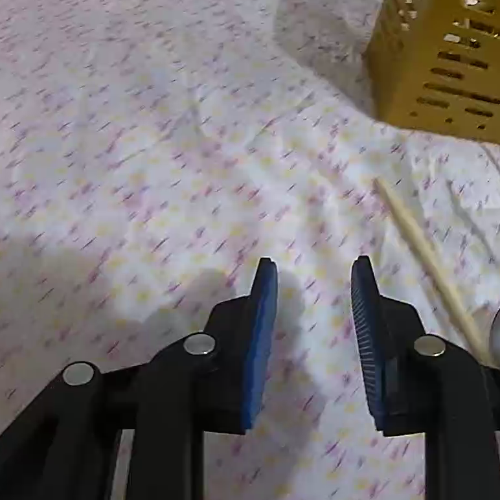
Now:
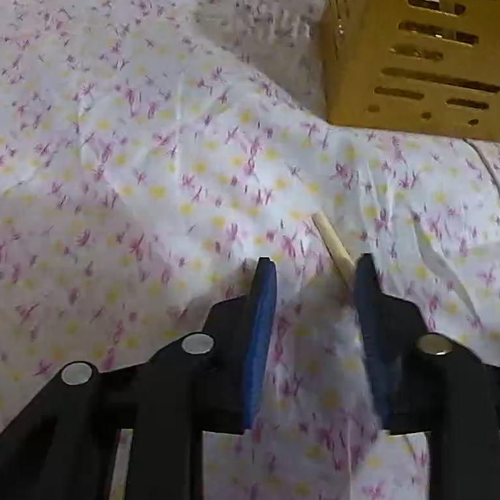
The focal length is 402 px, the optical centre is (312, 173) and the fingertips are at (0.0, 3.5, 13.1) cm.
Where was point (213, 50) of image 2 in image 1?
[296, 66]
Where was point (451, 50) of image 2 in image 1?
[469, 73]
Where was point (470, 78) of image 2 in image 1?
[481, 93]
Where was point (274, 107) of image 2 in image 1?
[345, 107]
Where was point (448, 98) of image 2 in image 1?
[465, 108]
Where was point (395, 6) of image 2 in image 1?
[433, 41]
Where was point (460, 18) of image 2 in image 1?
[476, 51]
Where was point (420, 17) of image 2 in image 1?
[450, 49]
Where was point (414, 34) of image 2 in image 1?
[445, 61]
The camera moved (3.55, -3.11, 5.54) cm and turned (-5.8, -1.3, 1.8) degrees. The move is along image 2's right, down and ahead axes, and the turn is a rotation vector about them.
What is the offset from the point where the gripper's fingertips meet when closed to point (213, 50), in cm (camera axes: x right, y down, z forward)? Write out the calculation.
Match in image 1: (296, 66)
Lens distortion: small
Corrected for the turn = (296, 66) rotated by (5.8, 1.3, -1.8) degrees = (301, 22)
Disparity in x = 301 − 213 = 88 px
Pixels from centre = 301 − 312 = -11 px
Depth = (focal length × move right − pixels from centre × move ahead) / disparity = (402 × 3.55 − (-11) × 5.54) / 88 = (1427.1 − (-60.94)) / 88 = 1488.04 / 88 = 16.9 cm
Right of the camera ≈ -4.4 cm
Down from the camera ≈ -5.5 cm
Offset = (right, down, depth) − fingertips = (-4.4, -5.5, 16.9) − (0.0, 3.5, 13.1) = (-4.4, -9.0, 3.8) cm
If I closed now, would that point be between the fingertips? no
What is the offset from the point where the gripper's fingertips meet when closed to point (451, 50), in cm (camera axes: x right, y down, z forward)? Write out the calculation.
Match in image 1: (469, 73)
Lens distortion: too large to triangulate
Depth ≈ 12.8 cm
Right of the camera ≈ 4.8 cm
Down from the camera ≈ -4.2 cm
Offset = (right, down, depth) − fingertips = (4.8, -4.2, 12.8) − (0.0, 3.5, 13.1) = (4.8, -7.7, -0.3) cm
If I closed now, would that point be between the fingertips? no
